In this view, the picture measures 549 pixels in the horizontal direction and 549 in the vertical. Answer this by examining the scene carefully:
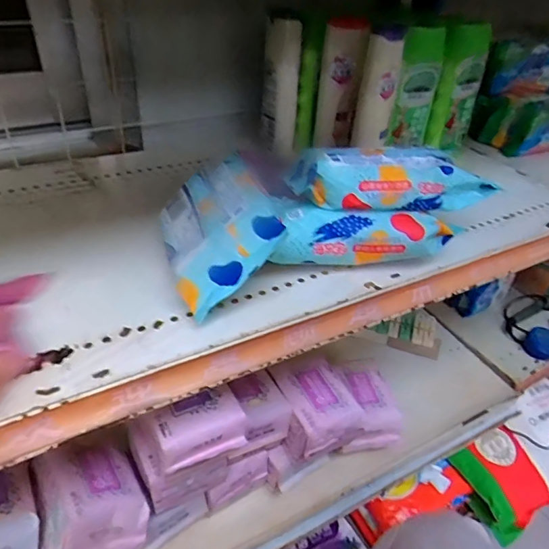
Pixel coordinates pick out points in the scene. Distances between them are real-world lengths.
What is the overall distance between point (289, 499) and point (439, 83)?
51.9 cm

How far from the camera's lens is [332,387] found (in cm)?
53.2

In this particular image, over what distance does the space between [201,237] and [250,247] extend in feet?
0.143

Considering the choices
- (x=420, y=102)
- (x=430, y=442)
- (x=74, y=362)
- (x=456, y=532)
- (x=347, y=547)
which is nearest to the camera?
(x=74, y=362)

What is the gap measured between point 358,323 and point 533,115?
1.516 ft

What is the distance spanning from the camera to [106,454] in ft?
1.501

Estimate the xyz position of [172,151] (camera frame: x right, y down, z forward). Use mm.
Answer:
(-143, -171, 652)

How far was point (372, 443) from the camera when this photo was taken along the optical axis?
58.9cm

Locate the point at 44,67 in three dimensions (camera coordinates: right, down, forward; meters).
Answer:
(-0.273, -0.246, 0.556)

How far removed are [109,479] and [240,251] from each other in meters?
0.265

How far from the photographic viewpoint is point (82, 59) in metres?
0.547

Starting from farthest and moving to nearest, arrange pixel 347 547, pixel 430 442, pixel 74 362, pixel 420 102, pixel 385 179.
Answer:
pixel 347 547
pixel 430 442
pixel 420 102
pixel 385 179
pixel 74 362

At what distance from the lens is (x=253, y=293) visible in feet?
1.275

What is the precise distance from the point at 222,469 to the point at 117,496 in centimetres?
9.8

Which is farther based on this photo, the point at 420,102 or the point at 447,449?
the point at 447,449

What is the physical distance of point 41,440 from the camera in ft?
0.959

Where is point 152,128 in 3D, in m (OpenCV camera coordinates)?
(-0.165, -0.198, 0.635)

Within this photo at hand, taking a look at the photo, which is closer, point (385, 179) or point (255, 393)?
point (385, 179)

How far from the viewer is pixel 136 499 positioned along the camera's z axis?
1.427ft

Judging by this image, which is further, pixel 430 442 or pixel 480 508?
pixel 480 508

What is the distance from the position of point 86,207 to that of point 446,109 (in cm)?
44.6

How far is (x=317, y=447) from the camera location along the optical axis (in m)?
0.493

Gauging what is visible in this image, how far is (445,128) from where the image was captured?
23.68 inches
